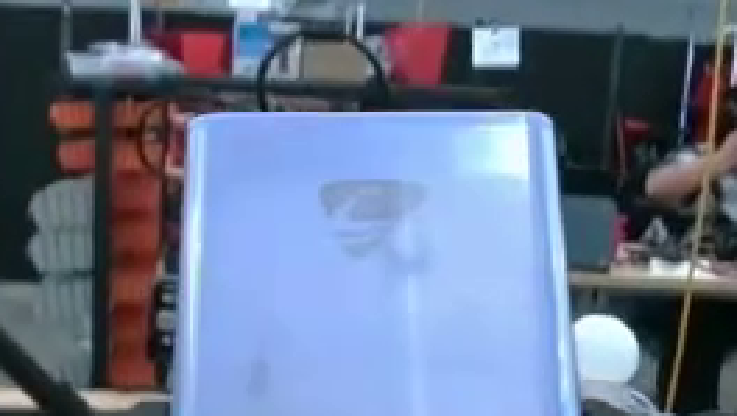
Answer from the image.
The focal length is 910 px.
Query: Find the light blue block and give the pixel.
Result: <367, 350>
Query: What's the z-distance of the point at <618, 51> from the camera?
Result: 5.08 m
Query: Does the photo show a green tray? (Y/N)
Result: N
